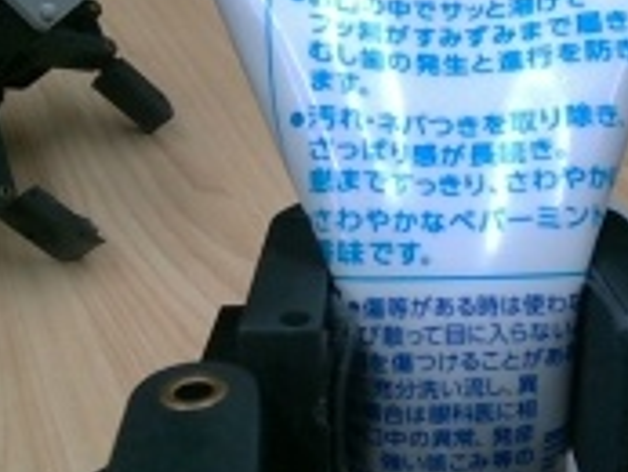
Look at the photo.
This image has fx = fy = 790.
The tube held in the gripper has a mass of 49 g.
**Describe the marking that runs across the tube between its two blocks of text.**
A thin blue horizontal line runs across the tube.

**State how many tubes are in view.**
Just one

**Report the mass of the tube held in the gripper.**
The tube has a mass of 49 g.

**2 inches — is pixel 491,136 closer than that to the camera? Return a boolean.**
False

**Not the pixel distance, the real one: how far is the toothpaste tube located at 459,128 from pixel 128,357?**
Roughly 11.0 inches

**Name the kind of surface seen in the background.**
A light wood-grain surface

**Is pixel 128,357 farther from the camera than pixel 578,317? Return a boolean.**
True

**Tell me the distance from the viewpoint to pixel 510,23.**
Roughly 3.0 inches

